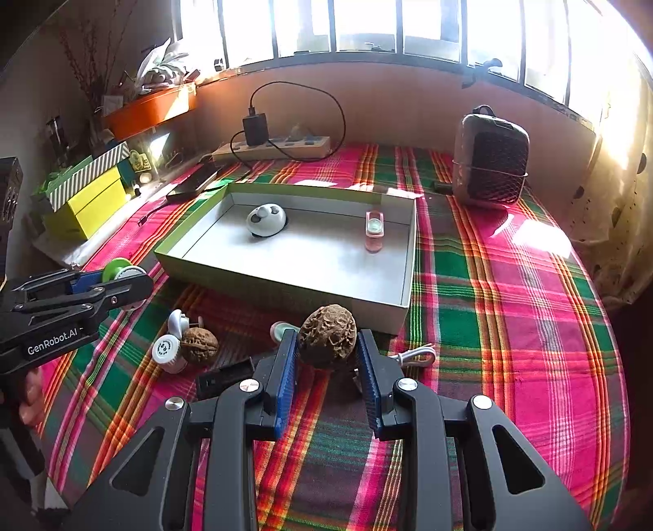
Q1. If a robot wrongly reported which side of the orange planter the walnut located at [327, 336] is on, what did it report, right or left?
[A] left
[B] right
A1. [A] left

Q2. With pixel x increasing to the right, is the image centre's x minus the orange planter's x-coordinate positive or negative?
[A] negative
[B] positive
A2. [B] positive

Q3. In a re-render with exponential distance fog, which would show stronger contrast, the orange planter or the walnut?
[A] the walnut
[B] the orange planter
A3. [A] the walnut

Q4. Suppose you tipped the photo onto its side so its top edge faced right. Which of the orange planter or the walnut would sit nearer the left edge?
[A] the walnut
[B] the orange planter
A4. [A] the walnut

